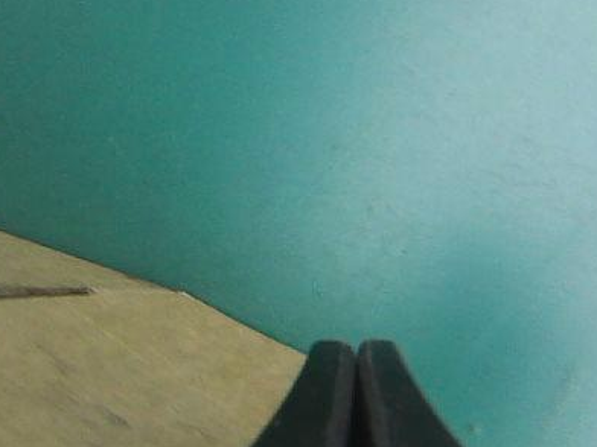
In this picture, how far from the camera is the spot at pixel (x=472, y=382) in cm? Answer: 27.1 centimetres
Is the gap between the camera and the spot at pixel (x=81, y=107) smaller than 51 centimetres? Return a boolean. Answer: True
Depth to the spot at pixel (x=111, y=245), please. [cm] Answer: 30.5 centimetres
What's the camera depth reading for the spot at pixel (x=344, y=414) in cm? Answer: 9.6 centimetres
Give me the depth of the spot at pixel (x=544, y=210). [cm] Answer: 26.6 centimetres
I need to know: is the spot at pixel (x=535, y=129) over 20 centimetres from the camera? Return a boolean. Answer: True
